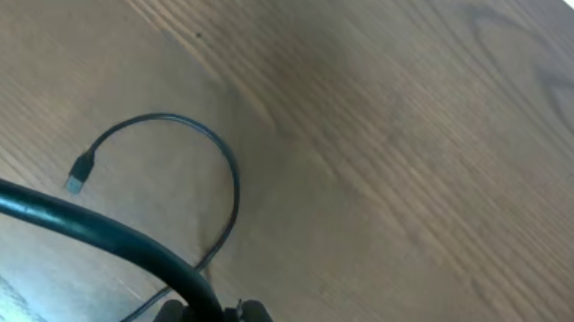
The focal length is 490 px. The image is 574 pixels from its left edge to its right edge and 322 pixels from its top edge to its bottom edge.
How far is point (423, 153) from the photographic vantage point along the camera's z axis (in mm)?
504

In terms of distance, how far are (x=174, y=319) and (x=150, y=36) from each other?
15.31 inches

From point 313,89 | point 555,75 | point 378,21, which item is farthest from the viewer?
point 555,75

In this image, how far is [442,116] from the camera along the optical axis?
1.704 feet

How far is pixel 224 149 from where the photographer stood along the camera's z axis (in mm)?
433

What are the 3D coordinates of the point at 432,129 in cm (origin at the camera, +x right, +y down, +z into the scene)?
(14.2, -3.2, 51.2)

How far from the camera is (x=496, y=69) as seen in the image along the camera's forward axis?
1.815 ft

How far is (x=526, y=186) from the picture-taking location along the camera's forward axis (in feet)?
1.767

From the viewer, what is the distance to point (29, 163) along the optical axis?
0.375 m

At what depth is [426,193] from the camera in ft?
1.631

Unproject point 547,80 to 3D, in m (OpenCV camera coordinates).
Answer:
(0.280, -0.088, 0.574)

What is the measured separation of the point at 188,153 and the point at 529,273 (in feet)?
1.180

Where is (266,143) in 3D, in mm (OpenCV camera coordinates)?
(-21, -17, 449)

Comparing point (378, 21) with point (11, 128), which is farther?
point (378, 21)

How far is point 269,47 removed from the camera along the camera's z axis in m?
0.467

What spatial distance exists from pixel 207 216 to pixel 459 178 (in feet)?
0.845

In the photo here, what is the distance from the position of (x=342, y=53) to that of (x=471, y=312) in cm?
27.7

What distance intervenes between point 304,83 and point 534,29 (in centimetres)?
28.6

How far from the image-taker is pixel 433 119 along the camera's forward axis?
0.515 meters

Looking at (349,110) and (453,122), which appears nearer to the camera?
(349,110)

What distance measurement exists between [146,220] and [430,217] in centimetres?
27.2

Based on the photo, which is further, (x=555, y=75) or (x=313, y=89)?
(x=555, y=75)

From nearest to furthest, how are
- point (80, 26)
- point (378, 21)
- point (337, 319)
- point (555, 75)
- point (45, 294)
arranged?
point (45, 294)
point (80, 26)
point (337, 319)
point (378, 21)
point (555, 75)
